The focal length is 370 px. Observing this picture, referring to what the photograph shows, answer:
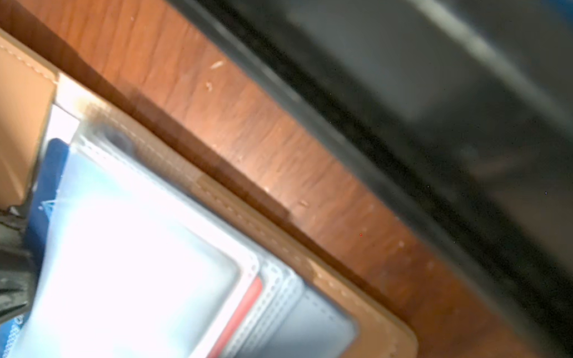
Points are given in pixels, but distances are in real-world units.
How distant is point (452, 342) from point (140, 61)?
0.090 m

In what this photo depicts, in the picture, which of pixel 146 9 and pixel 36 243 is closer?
pixel 146 9

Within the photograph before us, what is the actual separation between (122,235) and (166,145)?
0.090 feet

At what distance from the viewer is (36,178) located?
10.1cm

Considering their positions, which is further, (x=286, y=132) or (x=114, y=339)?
(x=114, y=339)

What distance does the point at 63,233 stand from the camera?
9.9 centimetres

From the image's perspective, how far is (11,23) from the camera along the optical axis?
9.2 cm

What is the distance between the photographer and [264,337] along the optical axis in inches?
3.63

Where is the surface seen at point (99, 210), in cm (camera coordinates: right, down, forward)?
(-5.1, 0.8, 9.5)

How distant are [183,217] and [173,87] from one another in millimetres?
29

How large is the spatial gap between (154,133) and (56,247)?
0.154 feet

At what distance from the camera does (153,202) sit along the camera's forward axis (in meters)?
0.090

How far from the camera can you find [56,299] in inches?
4.15

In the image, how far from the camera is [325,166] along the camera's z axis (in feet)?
0.267

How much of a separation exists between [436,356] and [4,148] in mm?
126

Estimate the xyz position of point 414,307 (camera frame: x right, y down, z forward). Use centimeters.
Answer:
(2.5, 2.5, 8.5)

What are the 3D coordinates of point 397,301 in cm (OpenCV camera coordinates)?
(2.2, 2.4, 8.5)

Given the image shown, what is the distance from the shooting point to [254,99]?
0.082 metres

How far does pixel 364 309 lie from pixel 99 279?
2.80 inches

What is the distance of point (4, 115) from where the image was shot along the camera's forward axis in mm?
98
